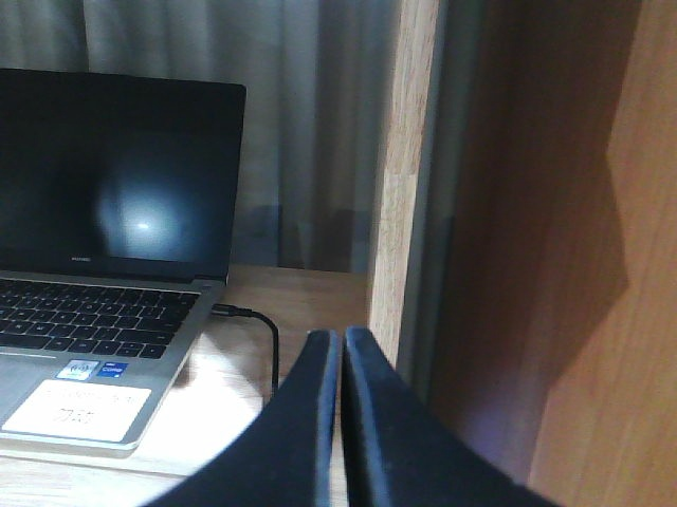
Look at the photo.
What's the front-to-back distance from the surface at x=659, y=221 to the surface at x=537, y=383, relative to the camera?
149 millimetres
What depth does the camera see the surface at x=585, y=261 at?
382 millimetres
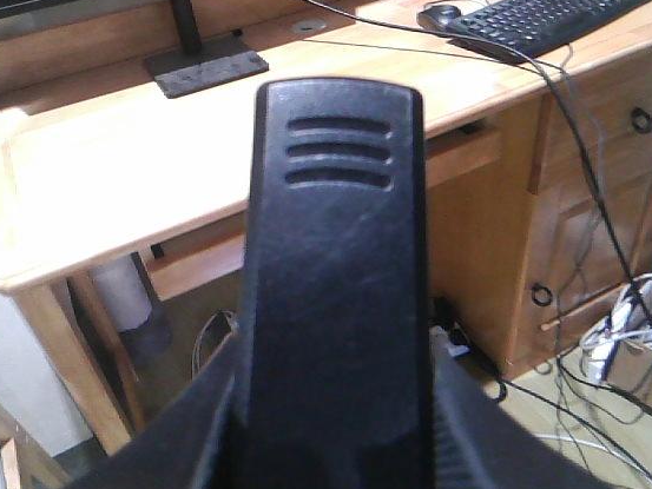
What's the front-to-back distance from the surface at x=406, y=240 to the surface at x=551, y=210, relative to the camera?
917 millimetres
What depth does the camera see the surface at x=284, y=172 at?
114 millimetres
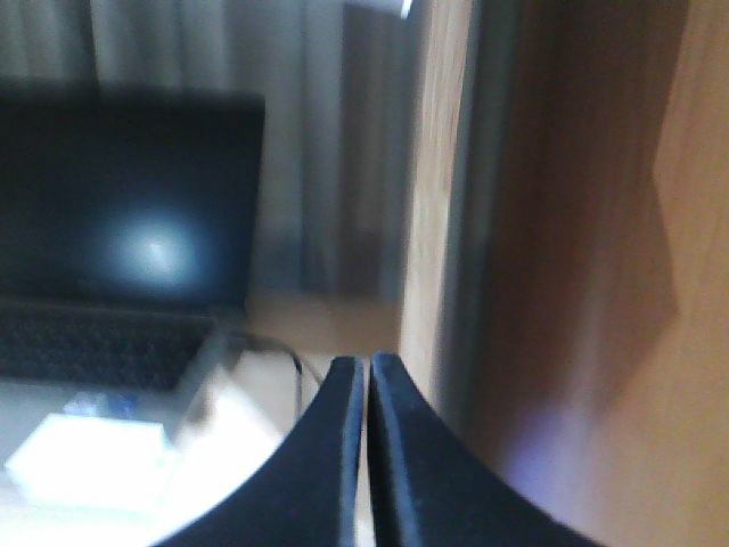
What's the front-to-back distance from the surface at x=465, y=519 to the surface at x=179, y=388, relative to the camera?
366 millimetres
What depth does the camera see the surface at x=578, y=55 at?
455 millimetres
